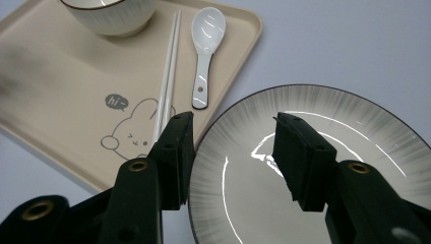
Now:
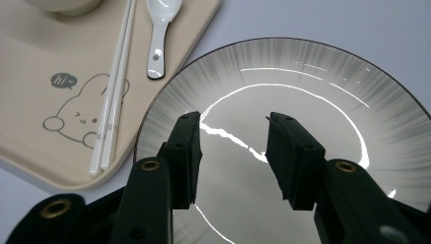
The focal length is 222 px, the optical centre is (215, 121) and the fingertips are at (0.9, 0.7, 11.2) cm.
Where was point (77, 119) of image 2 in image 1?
[130, 140]
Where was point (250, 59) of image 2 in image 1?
[288, 102]
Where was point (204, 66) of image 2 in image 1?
[247, 106]
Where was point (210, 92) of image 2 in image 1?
[251, 129]
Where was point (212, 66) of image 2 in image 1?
[254, 106]
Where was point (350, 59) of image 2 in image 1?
[381, 113]
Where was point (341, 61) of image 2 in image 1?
[372, 113]
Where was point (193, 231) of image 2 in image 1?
out of view
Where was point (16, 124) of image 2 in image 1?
[78, 140]
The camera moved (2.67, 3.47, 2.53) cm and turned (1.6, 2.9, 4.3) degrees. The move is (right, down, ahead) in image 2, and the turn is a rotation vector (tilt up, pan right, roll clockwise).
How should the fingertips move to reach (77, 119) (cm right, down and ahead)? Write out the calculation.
In image 1: (130, 140)
Lens distortion: small
Corrected for the turn = (130, 140) rotated by (-1.6, -2.9, -4.3) degrees = (119, 154)
Parallax in x = 119 − 77 = 42 px
Pixels from centre = 119 − 215 = -96 px
Depth = (focal length × move right − pixels from centre × move ahead) / parallax = (222 × 2.67 − (-96) × 2.53) / 42 = (592.74 − (-242.88)) / 42 = 835.62 / 42 = 19.9 cm
Right of the camera = (x − centre x) × depth / focal length = (77 − 215) × 19.9 / 222 = -12.4 cm
Down from the camera = (y − centre y) × depth / focal length = (119 − 121) × 19.9 / 222 = -0.2 cm
From the fingertips = (right, down, depth) − fingertips = (-12.4, -0.2, 19.9) − (0.9, 0.7, 11.2) = (-13.3, -0.9, 8.7) cm
Would the fingertips close on that exact spot? no
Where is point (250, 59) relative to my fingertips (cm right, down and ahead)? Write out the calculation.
In image 1: (288, 102)
Lens distortion: small
Corrected for the turn = (288, 102) rotated by (-1.6, -2.9, -4.3) degrees = (274, 104)
Parallax in y = 104 − 59 = 45 px
Pixels from centre = 104 − 121 = -17 px
Depth = (focal length × move down − pixels from centre × move ahead) / parallax = (222 × 3.47 − (-17) × 2.53) / 45 = (770.34 − (-43.01)) / 45 = 813.35 / 45 = 18.1 cm
Right of the camera = (x − centre x) × depth / focal length = (250 − 215) × 18.1 / 222 = 2.9 cm
Down from the camera = (y − centre y) × depth / focal length = (59 − 121) × 18.1 / 222 = -5.1 cm
From the fingertips = (right, down, depth) − fingertips = (2.9, -5.1, 18.1) − (0.9, 0.7, 11.2) = (2.0, -5.8, 6.9) cm
Would the fingertips close on that exact spot? no
